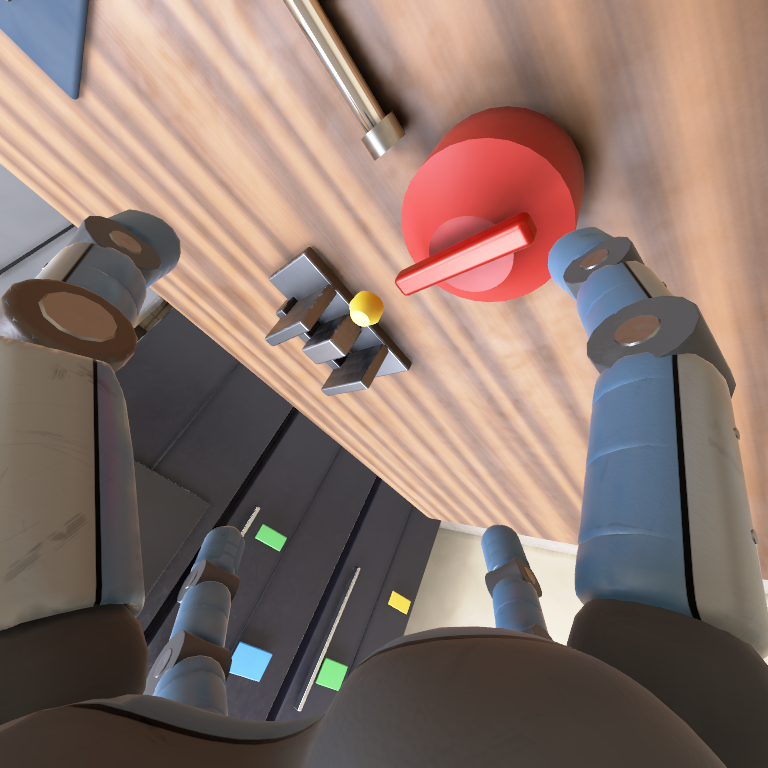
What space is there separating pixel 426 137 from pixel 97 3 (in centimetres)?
26.2

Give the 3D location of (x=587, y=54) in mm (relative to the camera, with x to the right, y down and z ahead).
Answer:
(103, -167, 183)

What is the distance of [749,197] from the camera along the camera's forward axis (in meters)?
0.201

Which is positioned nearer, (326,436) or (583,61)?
(583,61)

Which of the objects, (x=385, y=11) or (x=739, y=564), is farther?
(x=385, y=11)

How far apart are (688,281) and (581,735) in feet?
1.019

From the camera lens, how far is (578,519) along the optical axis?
60.0 centimetres

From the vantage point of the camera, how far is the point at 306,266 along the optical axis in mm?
368

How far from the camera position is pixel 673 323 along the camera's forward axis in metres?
0.072

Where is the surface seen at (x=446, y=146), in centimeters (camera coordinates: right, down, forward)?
(3.5, -13.4, 20.3)

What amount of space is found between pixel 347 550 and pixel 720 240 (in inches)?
101.94

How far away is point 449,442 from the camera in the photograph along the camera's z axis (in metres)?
0.572

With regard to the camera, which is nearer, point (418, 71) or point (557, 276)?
point (557, 276)

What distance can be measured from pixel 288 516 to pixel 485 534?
2170 mm

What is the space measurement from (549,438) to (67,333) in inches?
18.80

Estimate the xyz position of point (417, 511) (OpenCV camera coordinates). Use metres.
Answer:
(0.271, 1.033, 2.919)

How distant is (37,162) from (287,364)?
1.266 feet

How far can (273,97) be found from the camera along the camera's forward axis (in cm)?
26.3

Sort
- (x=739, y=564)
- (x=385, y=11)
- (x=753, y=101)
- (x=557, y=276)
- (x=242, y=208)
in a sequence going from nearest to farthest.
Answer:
(x=739, y=564) → (x=557, y=276) → (x=753, y=101) → (x=385, y=11) → (x=242, y=208)

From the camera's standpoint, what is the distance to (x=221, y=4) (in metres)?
0.231

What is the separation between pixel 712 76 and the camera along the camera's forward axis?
0.565ft

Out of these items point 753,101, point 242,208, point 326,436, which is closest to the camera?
point 753,101

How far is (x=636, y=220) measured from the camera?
23.1 centimetres
